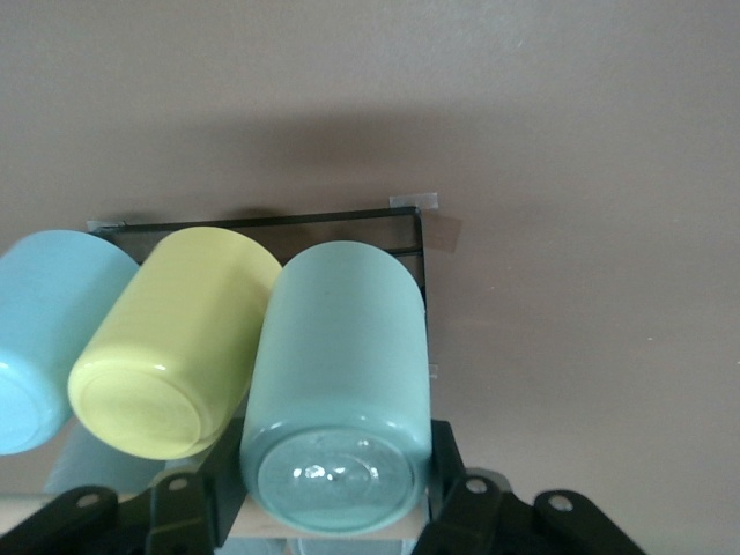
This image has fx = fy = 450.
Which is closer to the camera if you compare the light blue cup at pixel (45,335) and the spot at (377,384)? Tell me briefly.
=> Should be the spot at (377,384).
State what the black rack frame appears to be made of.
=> It appears to be made of metal wire.
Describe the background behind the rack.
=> A plain, greyish-beige wall.
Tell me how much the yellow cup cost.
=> I can't tell its price from the photo.
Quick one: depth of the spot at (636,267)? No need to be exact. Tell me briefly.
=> About 0.29 metres from the camera.
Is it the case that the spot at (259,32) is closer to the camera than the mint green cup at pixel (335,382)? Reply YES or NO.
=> NO
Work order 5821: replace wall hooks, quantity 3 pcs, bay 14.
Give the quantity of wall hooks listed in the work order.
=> 3 pcs
